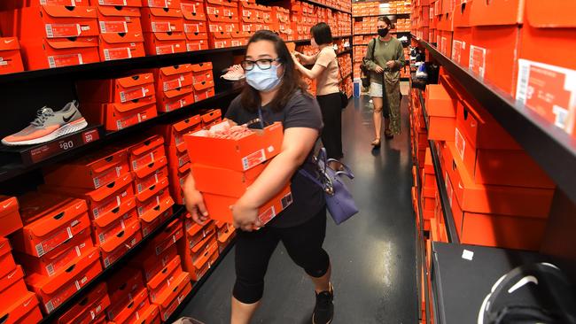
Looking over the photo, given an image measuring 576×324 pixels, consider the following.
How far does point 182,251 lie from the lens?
2699 millimetres

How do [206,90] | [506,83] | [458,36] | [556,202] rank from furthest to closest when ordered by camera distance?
[206,90], [458,36], [556,202], [506,83]

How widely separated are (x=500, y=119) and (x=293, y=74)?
4.16ft

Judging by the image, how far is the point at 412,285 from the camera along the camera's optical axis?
2.56 meters

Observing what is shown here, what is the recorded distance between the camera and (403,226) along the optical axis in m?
3.35

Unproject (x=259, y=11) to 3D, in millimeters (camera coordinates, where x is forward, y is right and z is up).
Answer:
(3738, -286, 1493)

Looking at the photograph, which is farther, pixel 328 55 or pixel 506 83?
pixel 328 55

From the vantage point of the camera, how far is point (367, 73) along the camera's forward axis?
18.7ft

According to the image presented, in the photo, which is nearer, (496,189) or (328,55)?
(496,189)

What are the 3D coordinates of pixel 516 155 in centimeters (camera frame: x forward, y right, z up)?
(95, 58, 2)

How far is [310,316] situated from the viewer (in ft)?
7.70

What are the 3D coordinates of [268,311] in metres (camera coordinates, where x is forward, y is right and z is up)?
(2.41, -0.13, -0.96)

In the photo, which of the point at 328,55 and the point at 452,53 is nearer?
the point at 452,53

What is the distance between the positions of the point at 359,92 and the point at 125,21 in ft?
29.0

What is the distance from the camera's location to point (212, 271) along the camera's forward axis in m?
2.91

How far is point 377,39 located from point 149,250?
14.7 ft

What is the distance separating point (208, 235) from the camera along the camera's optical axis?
9.48 ft

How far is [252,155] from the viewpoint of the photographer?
145cm

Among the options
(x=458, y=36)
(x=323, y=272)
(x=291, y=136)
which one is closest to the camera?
(x=458, y=36)

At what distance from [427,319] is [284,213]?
744 mm

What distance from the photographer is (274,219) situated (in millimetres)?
1760

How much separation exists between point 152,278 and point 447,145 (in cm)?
191

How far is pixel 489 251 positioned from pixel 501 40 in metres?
0.50
